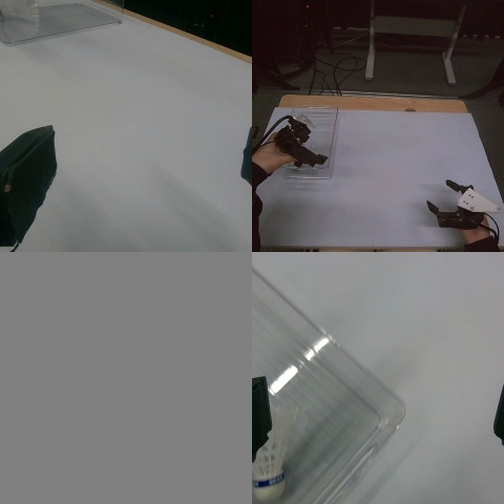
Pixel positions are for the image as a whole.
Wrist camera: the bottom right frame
Give me the depth of the spot at (x=286, y=289). -> 0.257 m
Guess how far the spot at (x=419, y=386) is from the lens. -> 0.251 m
Check if the spot at (x=359, y=493) is closer to camera than the spot at (x=438, y=374). -> Yes
